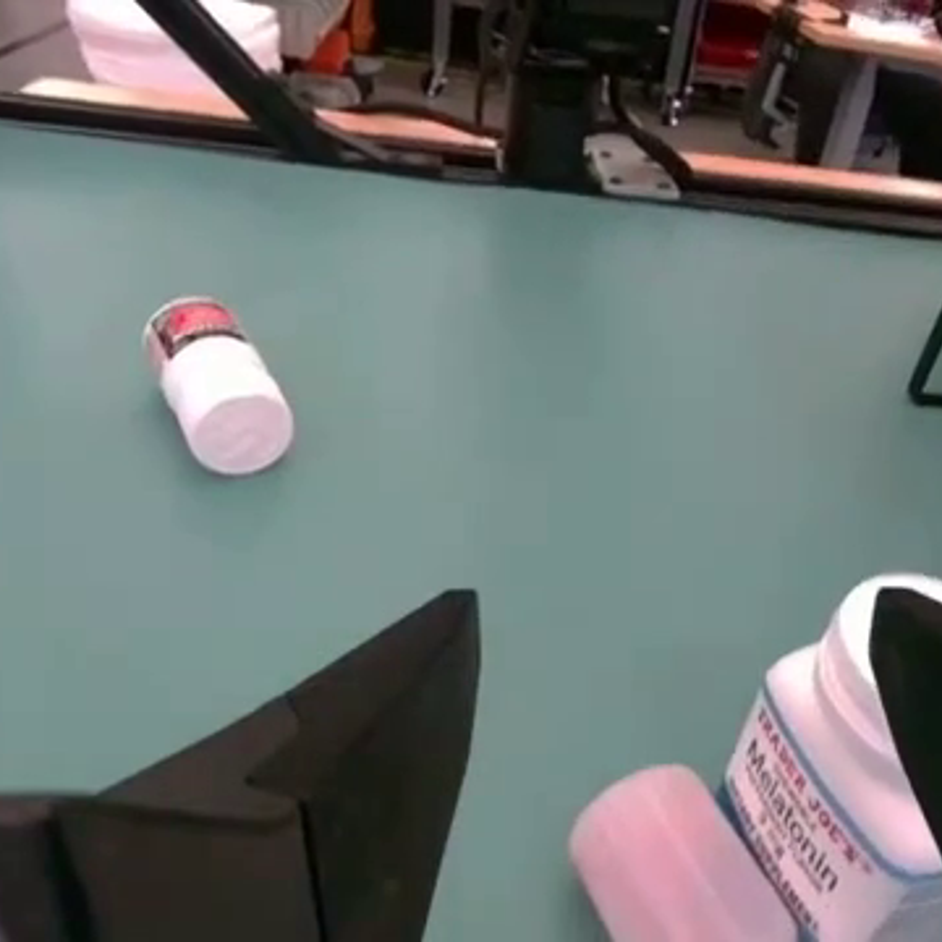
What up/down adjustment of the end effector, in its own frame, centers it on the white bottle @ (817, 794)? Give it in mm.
55 millimetres down
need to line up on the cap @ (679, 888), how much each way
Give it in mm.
6 millimetres right, 78 millimetres down
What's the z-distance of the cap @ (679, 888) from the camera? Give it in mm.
Approximately 165 millimetres
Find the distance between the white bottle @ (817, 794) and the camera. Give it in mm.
Approximately 157 millimetres
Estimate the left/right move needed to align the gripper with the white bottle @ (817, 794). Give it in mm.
31 millimetres right
